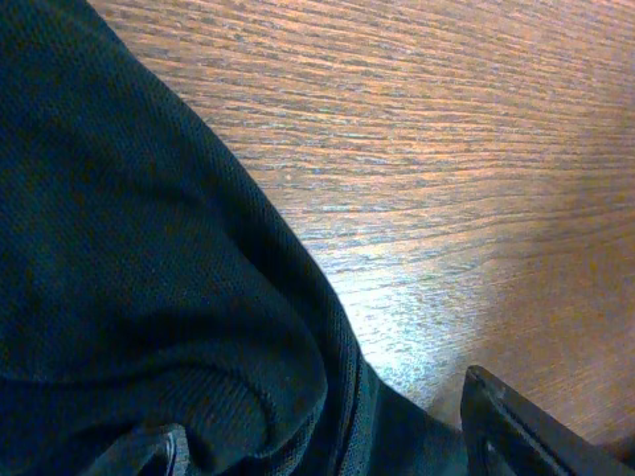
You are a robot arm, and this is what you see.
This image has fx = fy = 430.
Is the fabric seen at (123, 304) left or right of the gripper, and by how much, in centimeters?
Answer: left by 4.0 cm
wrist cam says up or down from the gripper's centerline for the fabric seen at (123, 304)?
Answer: up
